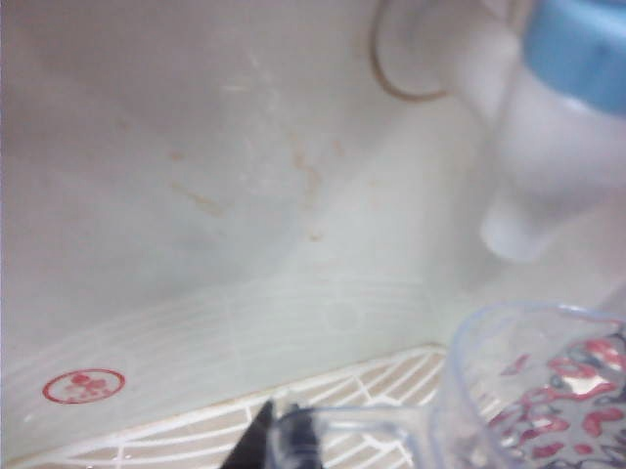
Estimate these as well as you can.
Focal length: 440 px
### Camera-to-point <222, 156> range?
10.1 centimetres

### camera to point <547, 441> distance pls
16.5 centimetres

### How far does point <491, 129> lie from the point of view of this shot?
7.3 centimetres

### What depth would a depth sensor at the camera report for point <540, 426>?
16.8 centimetres

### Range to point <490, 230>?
8.4 centimetres

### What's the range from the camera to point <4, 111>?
7.9 centimetres

